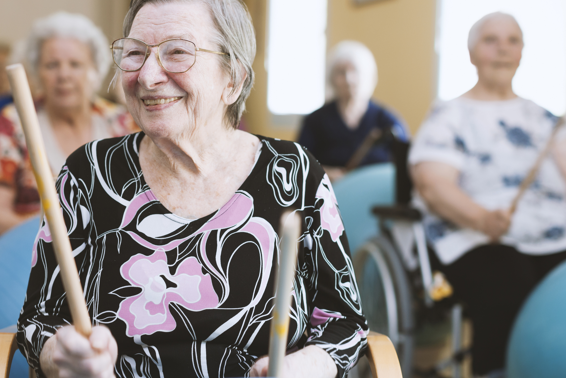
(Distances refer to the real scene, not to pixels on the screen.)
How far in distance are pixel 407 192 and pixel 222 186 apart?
60.9 inches

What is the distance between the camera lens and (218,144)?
3.96ft

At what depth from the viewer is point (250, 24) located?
121 centimetres

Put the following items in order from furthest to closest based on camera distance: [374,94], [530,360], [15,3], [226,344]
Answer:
[15,3]
[374,94]
[530,360]
[226,344]

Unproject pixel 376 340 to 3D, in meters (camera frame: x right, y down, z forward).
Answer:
(0.15, 0.24, 1.18)

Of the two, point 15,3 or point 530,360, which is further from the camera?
point 15,3

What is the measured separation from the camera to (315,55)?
598cm

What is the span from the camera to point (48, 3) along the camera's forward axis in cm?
817

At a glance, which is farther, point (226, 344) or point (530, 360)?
point (530, 360)

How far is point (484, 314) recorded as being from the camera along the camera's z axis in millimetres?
2108

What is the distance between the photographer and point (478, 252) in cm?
218

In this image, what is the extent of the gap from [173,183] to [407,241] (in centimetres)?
145

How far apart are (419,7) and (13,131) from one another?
2.75 meters

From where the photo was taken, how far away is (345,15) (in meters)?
5.38

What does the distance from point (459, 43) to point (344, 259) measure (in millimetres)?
2547

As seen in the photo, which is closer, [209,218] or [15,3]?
[209,218]

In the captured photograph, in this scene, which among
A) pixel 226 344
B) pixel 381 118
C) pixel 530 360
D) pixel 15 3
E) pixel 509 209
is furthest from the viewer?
pixel 15 3

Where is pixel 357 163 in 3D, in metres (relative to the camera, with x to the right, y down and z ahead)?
(0.36, -0.12, 3.62)

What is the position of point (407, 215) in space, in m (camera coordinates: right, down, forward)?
(0.39, 0.08, 2.37)

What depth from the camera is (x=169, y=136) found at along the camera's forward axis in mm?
1131

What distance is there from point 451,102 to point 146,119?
1.34 meters

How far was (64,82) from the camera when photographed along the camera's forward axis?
227 cm

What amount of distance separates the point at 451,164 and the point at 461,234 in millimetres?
212
